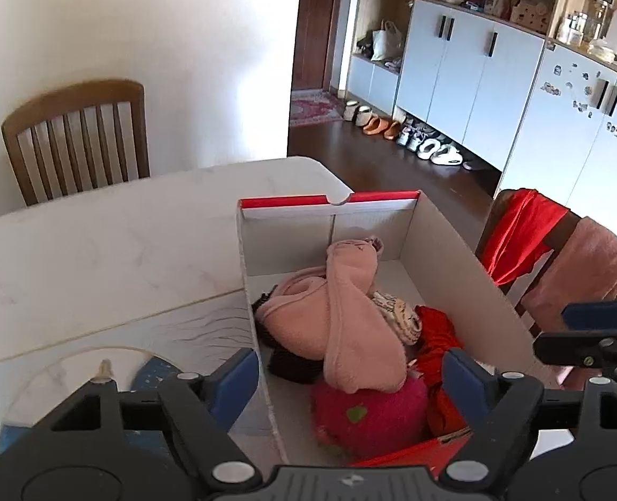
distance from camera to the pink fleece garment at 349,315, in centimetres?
30 centimetres
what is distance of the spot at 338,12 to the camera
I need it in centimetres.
282 centimetres
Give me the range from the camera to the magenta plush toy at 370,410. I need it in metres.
0.27 metres
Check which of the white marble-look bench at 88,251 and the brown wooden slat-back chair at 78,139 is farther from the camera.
the brown wooden slat-back chair
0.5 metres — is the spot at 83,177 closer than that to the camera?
no
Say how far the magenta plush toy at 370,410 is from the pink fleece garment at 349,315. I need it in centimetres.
7 centimetres
